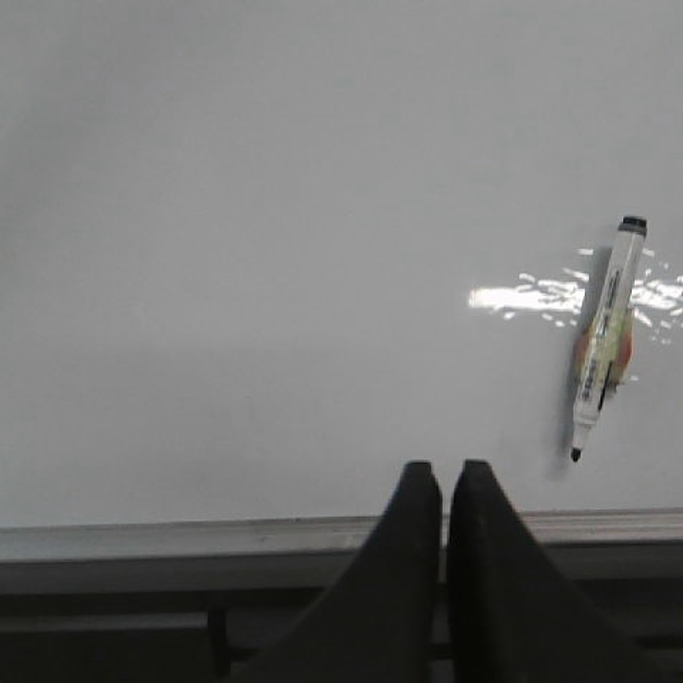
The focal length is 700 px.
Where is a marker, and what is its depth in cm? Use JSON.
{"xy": [606, 330], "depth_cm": 37.1}
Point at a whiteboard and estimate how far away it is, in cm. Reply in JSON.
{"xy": [299, 234], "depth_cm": 39.4}
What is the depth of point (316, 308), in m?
0.39
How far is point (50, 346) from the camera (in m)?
0.39
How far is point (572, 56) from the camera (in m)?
0.40
